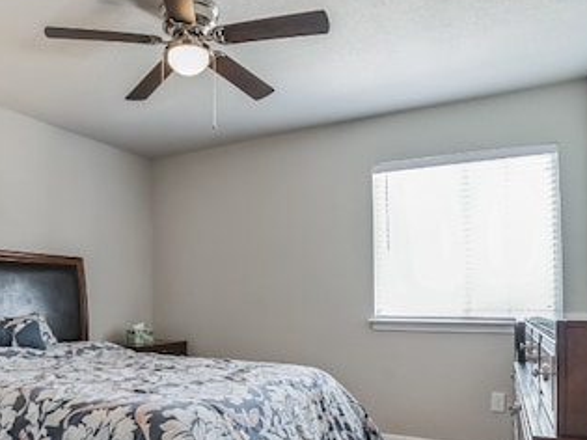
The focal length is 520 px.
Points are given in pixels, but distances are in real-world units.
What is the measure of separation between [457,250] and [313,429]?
1977 millimetres

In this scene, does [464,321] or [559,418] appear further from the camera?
[464,321]

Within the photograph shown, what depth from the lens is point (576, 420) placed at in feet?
3.34

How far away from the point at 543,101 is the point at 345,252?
156 centimetres

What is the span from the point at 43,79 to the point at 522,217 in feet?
10.4

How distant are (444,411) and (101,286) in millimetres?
2824

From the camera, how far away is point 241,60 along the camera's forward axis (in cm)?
306

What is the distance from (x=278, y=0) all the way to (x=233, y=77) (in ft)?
1.25

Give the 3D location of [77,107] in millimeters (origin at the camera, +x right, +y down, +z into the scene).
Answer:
(-1536, -795, 3546)

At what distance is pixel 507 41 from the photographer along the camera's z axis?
3136mm

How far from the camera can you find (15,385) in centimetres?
200

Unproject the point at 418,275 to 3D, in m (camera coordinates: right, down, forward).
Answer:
(0.86, 0.42, 3.93)

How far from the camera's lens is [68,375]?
2.29 meters

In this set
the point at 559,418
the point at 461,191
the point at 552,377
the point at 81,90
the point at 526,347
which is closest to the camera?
the point at 559,418

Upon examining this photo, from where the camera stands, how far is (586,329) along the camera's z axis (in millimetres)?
1036

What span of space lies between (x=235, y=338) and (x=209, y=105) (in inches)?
76.9

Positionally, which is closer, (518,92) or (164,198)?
(518,92)

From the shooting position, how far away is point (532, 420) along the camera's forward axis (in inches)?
53.3

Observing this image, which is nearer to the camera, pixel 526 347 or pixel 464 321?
pixel 526 347

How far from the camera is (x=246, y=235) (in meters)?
4.44

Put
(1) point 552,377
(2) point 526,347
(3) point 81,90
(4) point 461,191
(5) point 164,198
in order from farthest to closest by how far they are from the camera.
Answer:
(5) point 164,198 → (4) point 461,191 → (3) point 81,90 → (2) point 526,347 → (1) point 552,377

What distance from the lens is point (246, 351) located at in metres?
4.32

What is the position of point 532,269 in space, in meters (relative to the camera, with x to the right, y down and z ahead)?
(1.49, 0.35, 3.66)
